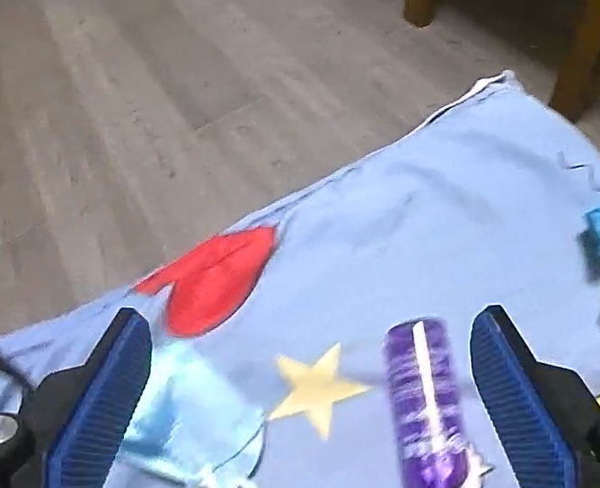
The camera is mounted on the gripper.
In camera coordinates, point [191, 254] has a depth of 0.34 metres.
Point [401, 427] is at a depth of 0.26 metres.
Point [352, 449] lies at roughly 0.28 metres from the camera.
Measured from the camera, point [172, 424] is 0.29 metres away.
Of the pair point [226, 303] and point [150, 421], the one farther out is point [226, 303].
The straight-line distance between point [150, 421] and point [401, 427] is 0.13 metres.
